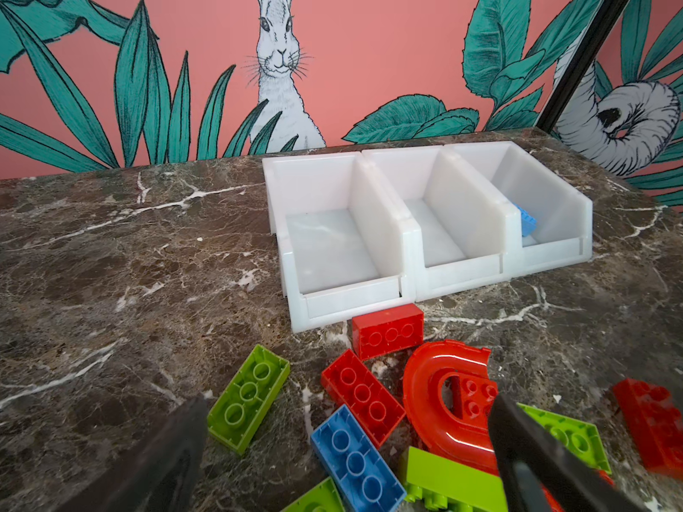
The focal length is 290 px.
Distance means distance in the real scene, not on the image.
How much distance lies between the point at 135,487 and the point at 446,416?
21.5cm

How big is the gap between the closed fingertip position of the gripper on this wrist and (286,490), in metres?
0.153

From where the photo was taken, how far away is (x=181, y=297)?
0.955 ft

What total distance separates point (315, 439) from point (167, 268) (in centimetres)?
22.6

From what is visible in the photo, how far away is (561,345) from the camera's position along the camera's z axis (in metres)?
0.297

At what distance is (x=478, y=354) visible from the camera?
0.874 feet

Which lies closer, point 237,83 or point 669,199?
point 237,83

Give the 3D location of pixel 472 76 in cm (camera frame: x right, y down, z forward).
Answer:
(26.8, -34.5, 57.4)

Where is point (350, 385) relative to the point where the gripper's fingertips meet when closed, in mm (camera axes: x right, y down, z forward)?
(7, 47, 133)

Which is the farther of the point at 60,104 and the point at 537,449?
the point at 60,104

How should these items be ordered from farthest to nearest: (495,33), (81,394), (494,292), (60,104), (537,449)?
(495,33) → (60,104) → (494,292) → (81,394) → (537,449)

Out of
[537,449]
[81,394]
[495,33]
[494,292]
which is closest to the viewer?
[537,449]

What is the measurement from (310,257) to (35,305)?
259 mm

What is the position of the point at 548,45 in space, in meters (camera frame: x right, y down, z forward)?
(0.440, -0.420, 0.592)

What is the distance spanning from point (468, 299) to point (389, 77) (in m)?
0.403

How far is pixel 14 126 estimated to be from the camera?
37.3 centimetres

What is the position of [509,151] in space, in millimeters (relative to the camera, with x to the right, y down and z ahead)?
(246, -144, 414)

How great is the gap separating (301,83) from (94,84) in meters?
0.280

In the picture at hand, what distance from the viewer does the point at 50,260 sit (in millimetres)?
303

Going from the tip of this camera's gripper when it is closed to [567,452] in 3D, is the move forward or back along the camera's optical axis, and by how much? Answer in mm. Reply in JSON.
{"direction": "back", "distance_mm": 27}

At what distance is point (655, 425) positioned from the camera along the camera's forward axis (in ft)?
0.774

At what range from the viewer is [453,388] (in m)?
0.251

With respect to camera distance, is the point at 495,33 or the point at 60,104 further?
the point at 495,33

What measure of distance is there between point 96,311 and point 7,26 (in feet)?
1.067

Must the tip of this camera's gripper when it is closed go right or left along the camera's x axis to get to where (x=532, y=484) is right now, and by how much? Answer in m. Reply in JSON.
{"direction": "right", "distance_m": 0.053}

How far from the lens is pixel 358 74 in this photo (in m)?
0.491

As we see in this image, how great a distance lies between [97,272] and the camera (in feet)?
0.982
